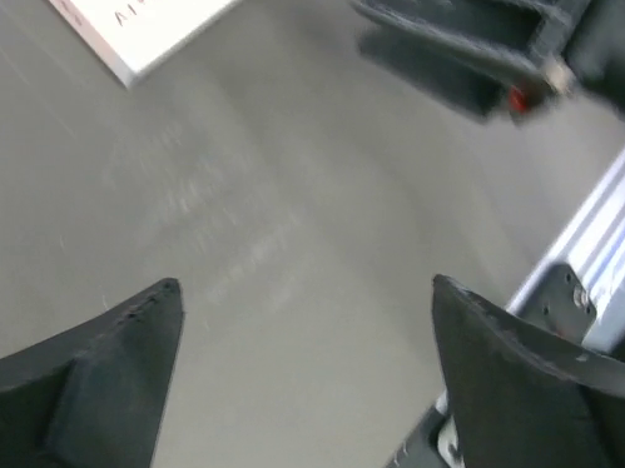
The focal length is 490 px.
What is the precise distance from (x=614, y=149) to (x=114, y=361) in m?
0.525

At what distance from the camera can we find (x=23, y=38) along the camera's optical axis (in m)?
0.239

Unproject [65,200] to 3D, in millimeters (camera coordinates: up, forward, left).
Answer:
(17, 250, 129)

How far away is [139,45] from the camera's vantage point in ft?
0.818

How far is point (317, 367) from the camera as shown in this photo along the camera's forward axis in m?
0.322

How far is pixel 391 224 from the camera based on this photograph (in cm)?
35.2

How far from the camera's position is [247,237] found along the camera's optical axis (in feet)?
0.980

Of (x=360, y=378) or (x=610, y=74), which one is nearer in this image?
(x=610, y=74)

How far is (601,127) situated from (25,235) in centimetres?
49.6

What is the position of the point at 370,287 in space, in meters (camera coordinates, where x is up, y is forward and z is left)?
(-0.037, 0.343, -0.039)

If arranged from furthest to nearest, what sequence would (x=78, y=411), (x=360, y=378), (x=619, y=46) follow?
(x=360, y=378), (x=619, y=46), (x=78, y=411)

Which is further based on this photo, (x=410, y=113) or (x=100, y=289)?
(x=410, y=113)

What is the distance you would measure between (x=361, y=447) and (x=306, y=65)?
0.857ft

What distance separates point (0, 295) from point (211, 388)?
0.123 meters

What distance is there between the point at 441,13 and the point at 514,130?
24.9 cm

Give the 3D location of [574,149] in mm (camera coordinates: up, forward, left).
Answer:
(78, 454, -242)

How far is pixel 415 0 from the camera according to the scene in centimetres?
19.9

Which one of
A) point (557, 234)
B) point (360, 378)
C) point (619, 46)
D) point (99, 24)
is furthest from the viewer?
point (557, 234)

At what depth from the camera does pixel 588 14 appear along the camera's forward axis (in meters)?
0.189

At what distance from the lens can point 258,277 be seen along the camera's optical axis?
302mm

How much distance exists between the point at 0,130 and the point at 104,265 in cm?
8.4

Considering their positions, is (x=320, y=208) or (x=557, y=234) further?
(x=557, y=234)

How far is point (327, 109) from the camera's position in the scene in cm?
32.5
